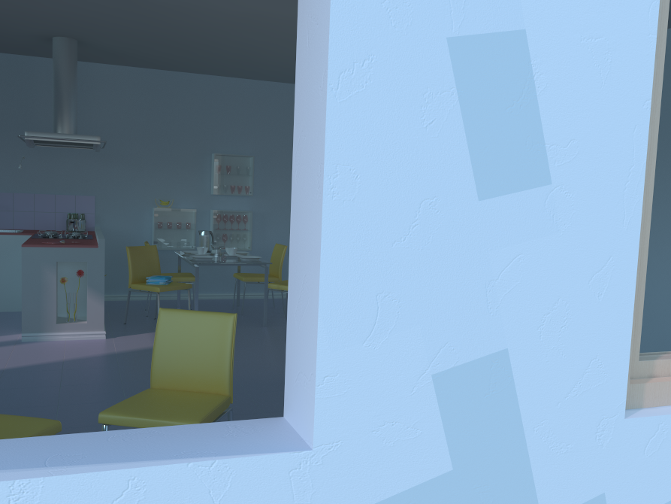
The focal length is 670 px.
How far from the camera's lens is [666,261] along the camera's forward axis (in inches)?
177

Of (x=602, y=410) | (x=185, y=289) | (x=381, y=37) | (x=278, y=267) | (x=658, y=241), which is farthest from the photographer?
(x=278, y=267)

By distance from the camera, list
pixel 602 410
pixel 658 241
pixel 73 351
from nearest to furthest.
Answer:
pixel 602 410
pixel 658 241
pixel 73 351

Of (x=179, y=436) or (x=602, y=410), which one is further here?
(x=602, y=410)

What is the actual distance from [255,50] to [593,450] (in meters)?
5.24

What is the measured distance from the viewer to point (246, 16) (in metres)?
4.92

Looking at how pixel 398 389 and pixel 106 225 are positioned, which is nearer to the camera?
pixel 398 389

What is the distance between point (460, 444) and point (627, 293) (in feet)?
1.69

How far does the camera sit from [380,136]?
4.11 ft

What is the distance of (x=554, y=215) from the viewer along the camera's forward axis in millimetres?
1407

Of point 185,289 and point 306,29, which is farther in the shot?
point 185,289

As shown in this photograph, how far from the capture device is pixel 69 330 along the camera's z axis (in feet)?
17.2

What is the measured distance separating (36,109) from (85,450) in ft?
21.1

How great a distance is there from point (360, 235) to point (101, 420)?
63.3 inches

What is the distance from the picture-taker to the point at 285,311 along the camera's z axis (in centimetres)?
661

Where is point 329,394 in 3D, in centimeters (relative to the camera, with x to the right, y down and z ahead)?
(-1, 27, 126)

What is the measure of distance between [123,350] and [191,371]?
2.45m

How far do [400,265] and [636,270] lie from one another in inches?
23.3

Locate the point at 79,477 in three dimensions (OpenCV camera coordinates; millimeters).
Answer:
(-430, 378, 1114)

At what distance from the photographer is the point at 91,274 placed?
17.3 ft

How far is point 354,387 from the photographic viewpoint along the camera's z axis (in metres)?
1.28

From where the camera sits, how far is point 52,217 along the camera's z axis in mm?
6948

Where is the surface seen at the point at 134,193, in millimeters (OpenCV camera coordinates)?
(-2178, -629, 7227)
